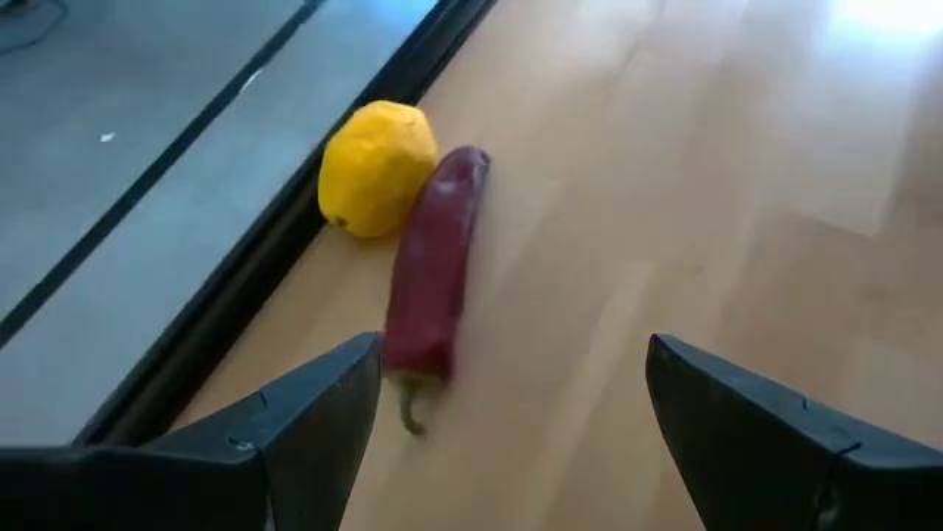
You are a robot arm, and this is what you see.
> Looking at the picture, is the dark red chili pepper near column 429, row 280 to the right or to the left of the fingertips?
Left
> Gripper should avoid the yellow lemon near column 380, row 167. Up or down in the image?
Down
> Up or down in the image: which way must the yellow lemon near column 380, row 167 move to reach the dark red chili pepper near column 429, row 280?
Down
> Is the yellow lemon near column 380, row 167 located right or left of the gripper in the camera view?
Left
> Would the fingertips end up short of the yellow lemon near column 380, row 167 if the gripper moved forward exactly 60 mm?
Yes
